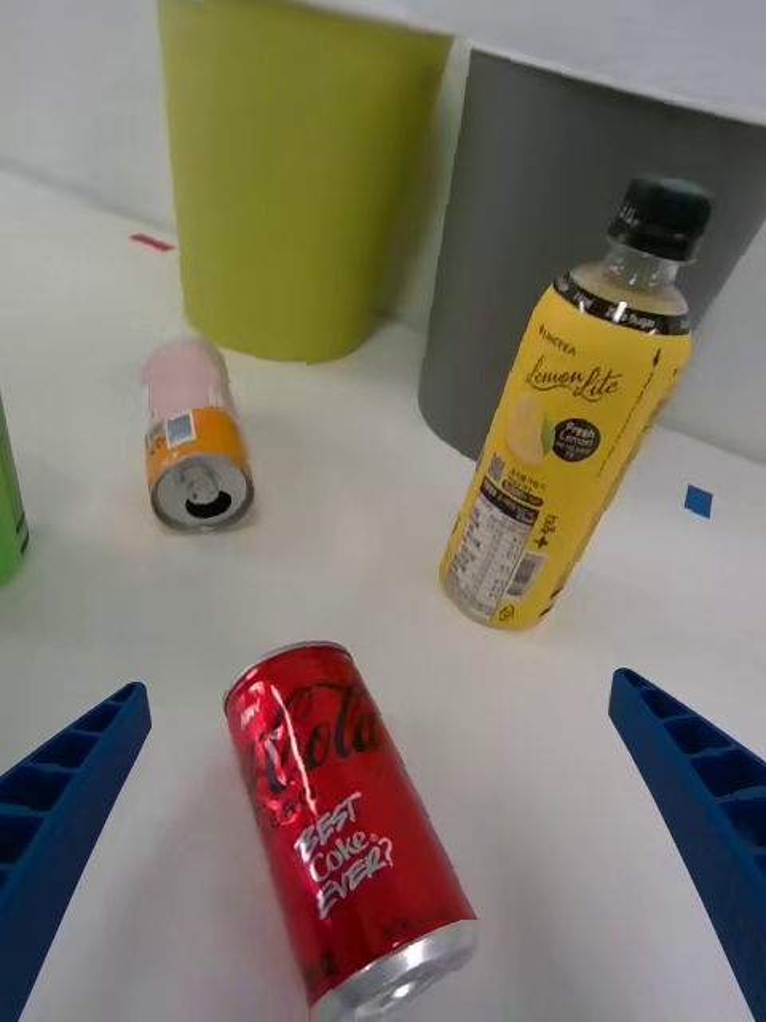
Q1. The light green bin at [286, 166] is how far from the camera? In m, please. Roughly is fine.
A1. ~0.41 metres

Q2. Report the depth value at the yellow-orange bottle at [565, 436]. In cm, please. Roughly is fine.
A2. ~25 centimetres

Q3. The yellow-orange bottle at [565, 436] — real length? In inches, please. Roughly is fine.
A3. ~8 inches

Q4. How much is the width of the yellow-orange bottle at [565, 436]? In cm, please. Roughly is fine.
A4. ~6 centimetres

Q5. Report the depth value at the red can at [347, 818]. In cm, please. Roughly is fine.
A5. ~18 centimetres

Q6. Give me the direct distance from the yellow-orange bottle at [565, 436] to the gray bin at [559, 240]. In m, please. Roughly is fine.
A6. ~0.15 metres

